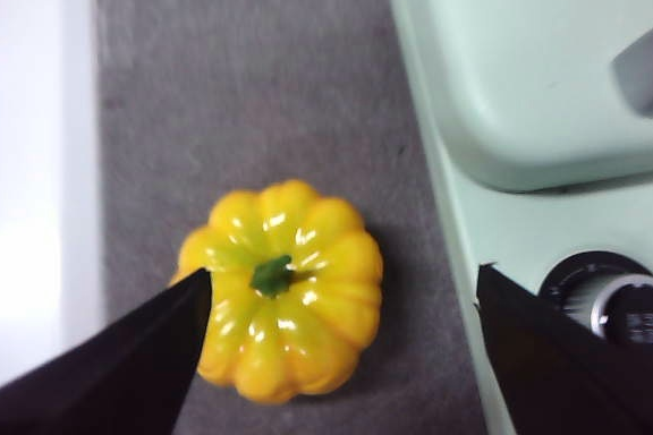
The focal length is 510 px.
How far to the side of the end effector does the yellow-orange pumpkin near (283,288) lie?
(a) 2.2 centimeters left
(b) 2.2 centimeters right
(a) 2.2 centimeters left
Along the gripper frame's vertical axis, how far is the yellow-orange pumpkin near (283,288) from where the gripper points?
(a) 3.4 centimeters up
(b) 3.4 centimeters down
(b) 3.4 centimeters down
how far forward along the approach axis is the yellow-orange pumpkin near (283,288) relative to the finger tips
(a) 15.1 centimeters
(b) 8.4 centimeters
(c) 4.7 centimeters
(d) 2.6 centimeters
(c) 4.7 centimeters
